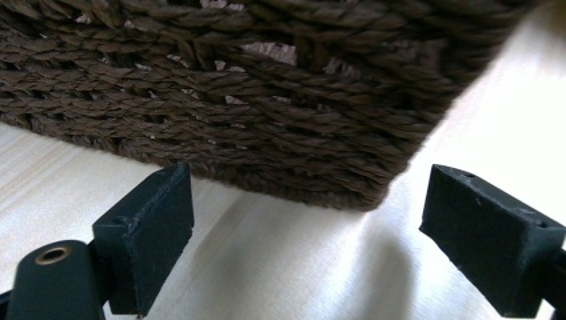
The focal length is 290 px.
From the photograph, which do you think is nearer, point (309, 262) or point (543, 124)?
point (309, 262)

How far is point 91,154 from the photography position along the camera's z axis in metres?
0.131

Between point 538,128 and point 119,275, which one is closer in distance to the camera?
point 119,275

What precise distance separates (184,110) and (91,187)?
6.3 cm

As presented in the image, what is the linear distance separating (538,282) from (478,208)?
18 mm

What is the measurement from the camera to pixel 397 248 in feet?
0.364

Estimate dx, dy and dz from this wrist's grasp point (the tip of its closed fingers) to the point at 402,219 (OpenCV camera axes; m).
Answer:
(0.039, 0.016, 0.003)

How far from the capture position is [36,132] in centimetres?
13.1

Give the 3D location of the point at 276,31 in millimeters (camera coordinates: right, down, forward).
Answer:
(-1, -27, 61)

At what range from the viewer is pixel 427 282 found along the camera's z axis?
10.5 centimetres

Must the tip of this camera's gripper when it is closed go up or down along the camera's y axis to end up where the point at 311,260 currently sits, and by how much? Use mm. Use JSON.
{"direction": "down", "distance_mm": 30}

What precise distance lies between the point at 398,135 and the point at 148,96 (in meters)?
0.078

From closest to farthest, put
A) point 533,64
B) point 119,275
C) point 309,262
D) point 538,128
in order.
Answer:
point 119,275 → point 309,262 → point 538,128 → point 533,64

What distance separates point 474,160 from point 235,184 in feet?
0.354

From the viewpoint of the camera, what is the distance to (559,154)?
13.3cm

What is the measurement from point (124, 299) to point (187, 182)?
0.034 meters

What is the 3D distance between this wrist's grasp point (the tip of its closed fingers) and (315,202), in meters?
0.010

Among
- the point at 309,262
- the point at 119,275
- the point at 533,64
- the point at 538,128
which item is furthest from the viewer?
the point at 533,64

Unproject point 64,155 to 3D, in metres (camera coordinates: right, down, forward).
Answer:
(-0.099, -0.002, 0.130)

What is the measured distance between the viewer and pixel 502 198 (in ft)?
0.229

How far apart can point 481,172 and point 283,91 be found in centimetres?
10.5

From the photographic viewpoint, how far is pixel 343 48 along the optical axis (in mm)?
60

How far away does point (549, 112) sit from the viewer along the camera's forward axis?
146 mm

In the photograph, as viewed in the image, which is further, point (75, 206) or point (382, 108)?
point (75, 206)

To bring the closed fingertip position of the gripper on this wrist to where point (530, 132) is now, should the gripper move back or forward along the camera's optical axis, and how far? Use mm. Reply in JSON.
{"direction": "forward", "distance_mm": 26}

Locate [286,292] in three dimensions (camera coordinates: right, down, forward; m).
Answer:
(0.001, 0.047, 0.103)

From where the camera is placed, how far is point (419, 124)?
0.068m
